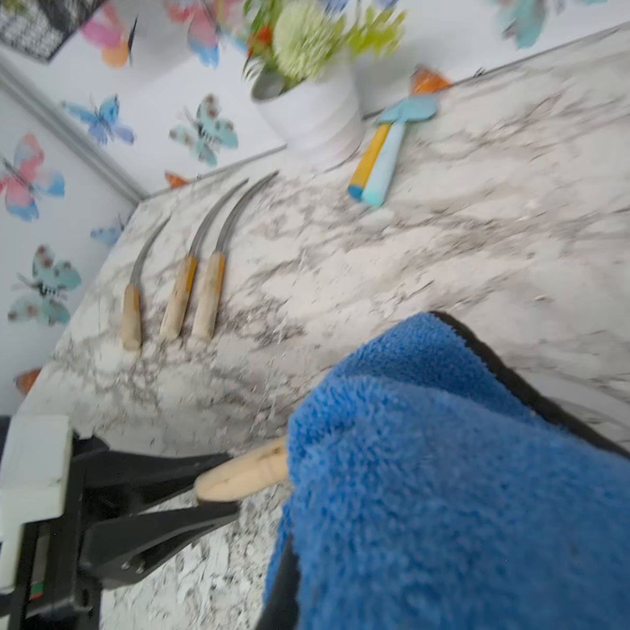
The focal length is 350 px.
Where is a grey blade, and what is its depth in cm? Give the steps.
Position in the image: (260, 185)
Opposite edges: (215, 246), (266, 175)
Apparent size = sqrt((266 - 215)^2 + (246 - 175)^2) = 87 px
Actual size: about 13.8 cm
Depth = focal length * actual size / apparent size = 350 * 13.8 / 87 = 55.5 cm
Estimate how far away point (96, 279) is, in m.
0.687
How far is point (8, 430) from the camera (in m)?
0.127
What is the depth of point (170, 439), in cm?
38.3
